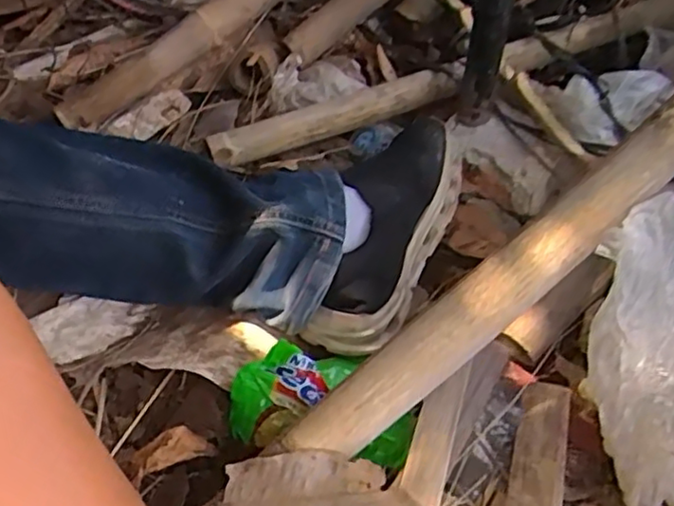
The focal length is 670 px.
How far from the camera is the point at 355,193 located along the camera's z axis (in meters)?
0.599

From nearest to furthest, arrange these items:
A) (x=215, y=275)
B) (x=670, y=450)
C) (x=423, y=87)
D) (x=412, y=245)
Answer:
(x=670, y=450)
(x=215, y=275)
(x=412, y=245)
(x=423, y=87)

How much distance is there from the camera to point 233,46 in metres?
0.889

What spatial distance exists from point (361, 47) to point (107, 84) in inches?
14.50

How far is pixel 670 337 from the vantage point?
1.486ft

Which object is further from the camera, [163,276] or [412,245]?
[412,245]

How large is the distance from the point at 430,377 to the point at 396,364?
0.080 ft

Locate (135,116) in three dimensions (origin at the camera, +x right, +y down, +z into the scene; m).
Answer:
(-0.226, -0.153, 0.738)

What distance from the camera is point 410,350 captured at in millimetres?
434

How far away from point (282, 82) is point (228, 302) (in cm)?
34.2

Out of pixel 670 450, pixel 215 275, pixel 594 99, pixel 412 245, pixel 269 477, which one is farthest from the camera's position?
pixel 594 99

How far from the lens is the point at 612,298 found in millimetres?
454

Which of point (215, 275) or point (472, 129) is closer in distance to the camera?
point (215, 275)

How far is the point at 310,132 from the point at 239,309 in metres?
0.266

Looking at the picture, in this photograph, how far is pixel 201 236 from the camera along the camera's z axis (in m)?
0.535

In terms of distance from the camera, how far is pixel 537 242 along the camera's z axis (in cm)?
46.4

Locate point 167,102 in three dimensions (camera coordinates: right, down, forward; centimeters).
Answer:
(-19.4, -17.2, 75.8)

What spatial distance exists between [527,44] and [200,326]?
0.601 metres

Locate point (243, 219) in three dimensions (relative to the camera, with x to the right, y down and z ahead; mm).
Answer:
(-76, -27, 538)

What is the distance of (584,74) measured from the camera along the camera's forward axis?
74.2 cm

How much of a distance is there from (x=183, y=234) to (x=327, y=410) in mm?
194

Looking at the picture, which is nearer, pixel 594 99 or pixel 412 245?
pixel 412 245

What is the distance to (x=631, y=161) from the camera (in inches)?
19.77
